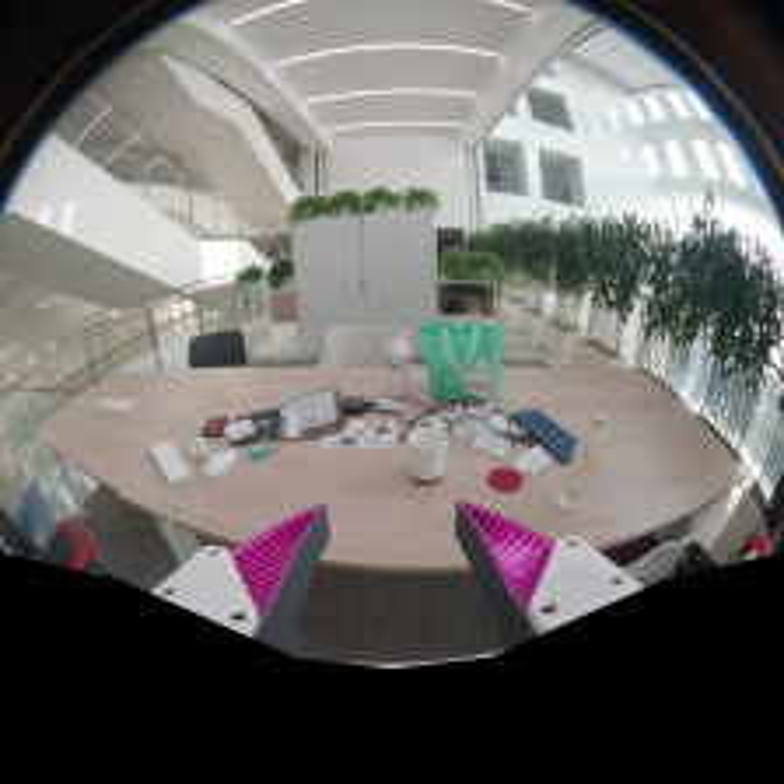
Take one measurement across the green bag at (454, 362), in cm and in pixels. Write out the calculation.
Physical span ≈ 24.8 cm
Edge pixels: (425, 362), (498, 362)
Span in pixels = 498 - 425 = 73 px
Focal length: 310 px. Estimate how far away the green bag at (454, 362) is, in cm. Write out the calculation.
Depth = focal length * physical span / span in pixels = 310 * 24.8 / 73 = 105.3 cm
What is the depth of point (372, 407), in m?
1.015
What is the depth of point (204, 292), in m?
4.135
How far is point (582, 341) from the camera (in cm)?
308.5
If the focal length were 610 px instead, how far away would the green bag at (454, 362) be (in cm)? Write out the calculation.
Depth = focal length * physical span / span in pixels = 610 * 24.8 / 73 = 207.2 cm
